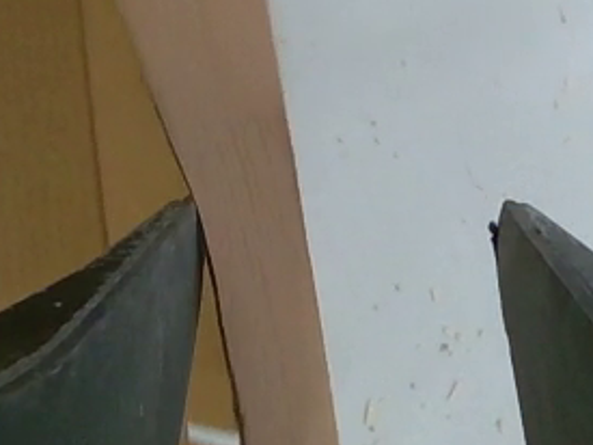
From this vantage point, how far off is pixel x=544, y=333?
115 millimeters, roughly.

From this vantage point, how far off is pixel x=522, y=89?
424 millimeters, roughly.

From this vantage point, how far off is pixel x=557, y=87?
441 millimeters, roughly.

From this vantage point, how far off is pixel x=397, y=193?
375 millimeters, roughly.

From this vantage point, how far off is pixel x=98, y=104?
285 millimeters, roughly.

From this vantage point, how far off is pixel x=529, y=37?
427 millimeters, roughly.

